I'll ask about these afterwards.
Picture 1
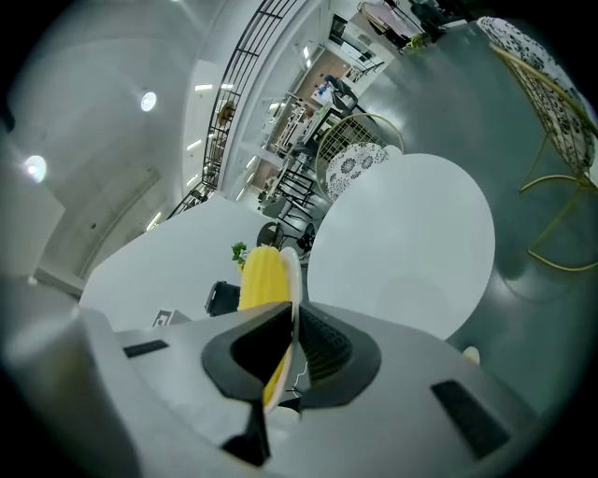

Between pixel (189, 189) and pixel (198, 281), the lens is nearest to pixel (198, 281).
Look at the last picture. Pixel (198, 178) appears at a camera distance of 535 cm.
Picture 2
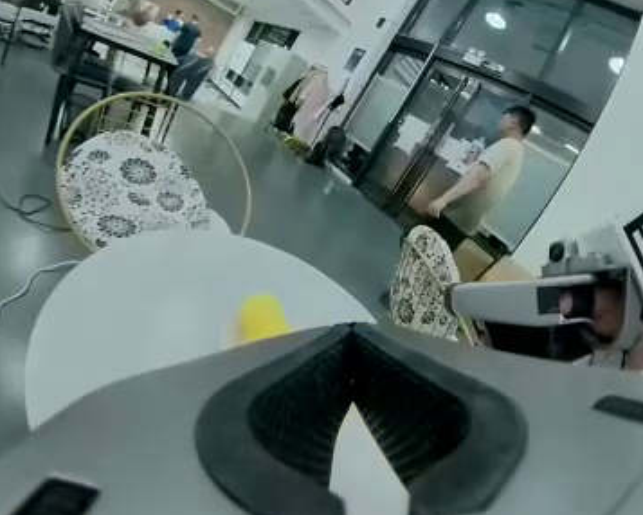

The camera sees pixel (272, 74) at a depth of 442 cm.
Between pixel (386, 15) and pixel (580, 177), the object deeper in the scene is pixel (386, 15).
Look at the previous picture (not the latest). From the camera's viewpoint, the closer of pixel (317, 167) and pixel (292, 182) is pixel (317, 167).
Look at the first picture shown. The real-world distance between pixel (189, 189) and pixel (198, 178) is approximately 63 cm.
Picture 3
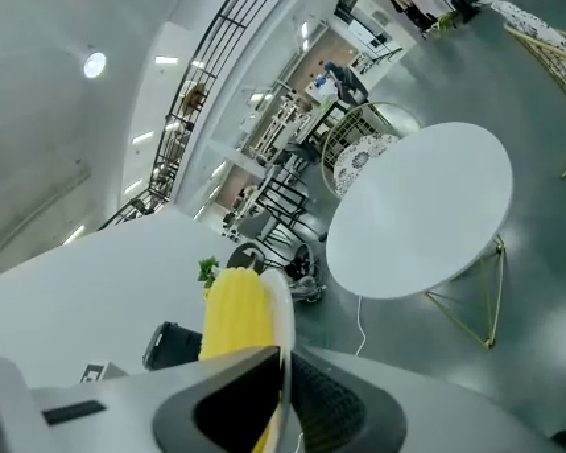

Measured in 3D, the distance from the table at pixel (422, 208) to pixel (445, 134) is 23 cm.
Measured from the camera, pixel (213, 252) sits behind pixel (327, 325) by 218 cm.
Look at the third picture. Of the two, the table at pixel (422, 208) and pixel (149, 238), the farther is pixel (149, 238).
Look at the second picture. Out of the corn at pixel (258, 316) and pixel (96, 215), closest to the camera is the corn at pixel (258, 316).
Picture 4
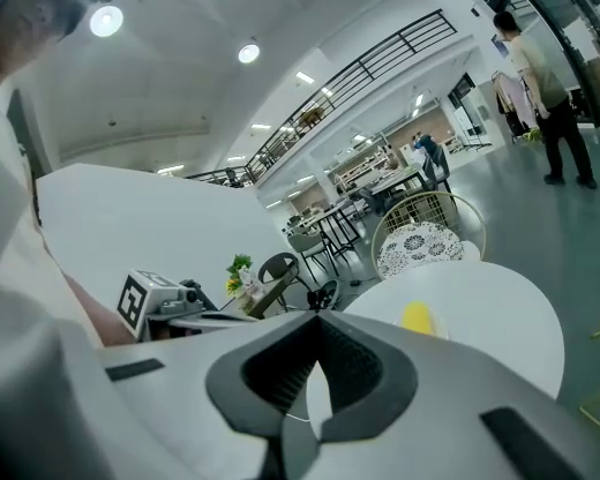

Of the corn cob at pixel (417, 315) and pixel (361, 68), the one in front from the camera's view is the corn cob at pixel (417, 315).
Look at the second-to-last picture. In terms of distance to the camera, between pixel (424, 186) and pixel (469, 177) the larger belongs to pixel (424, 186).
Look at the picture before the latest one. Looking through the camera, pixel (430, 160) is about 41 cm away.
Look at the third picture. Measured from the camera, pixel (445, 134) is 40 cm away.
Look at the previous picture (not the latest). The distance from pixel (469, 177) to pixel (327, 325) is 129 cm.
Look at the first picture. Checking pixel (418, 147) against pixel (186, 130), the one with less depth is pixel (418, 147).
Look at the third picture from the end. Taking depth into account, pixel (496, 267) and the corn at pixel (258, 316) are 262 cm apart.
